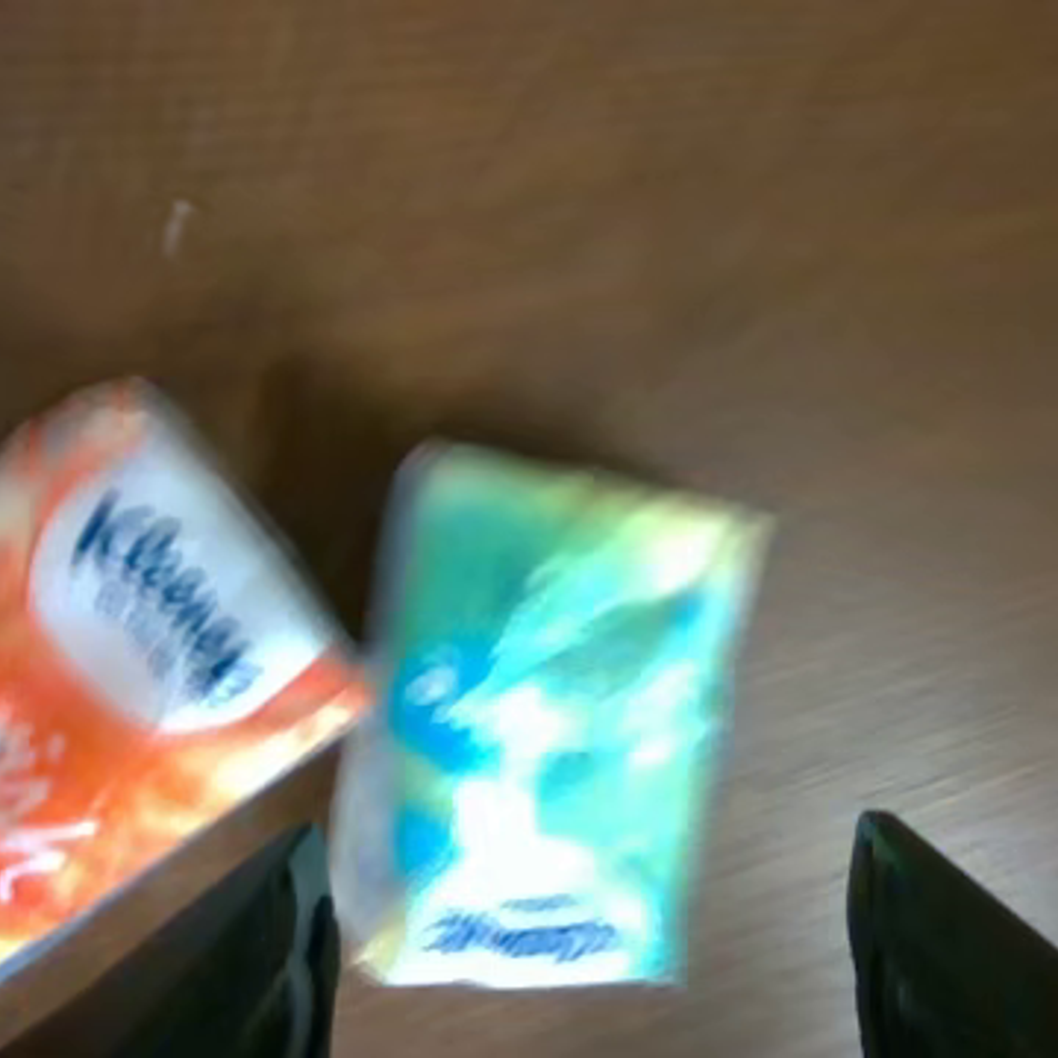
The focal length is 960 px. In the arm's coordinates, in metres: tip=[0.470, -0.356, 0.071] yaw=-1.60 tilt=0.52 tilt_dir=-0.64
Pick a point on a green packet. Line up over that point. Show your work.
Green packet: pixel (565, 574)
Where the gripper would land: (499, 761)
Error right in the image ≈ 0.010 m
Error up in the image ≈ 0.026 m
Image right, in the arm's axes = (cos(yaw), sin(yaw)) = (cos(-1.60), sin(-1.60)) = (-0.029, -1.000)
Image up, in the arm's axes = (-sin(yaw), cos(yaw)) = (1.000, -0.029)
Move = error right × image right + error up × image up = 0.010 × (-0.029, -1.000) + 0.026 × (1.000, -0.029) = (0.026, -0.011) m
New position = tip + move = (0.470, -0.356) + (0.026, -0.011) = (0.496, -0.367) m
Distance to move = √(0.026² + (-0.011)²) = 0.028 m
Already lined up (within 0.02 m)? 0.028 ≥ 0.02, so no
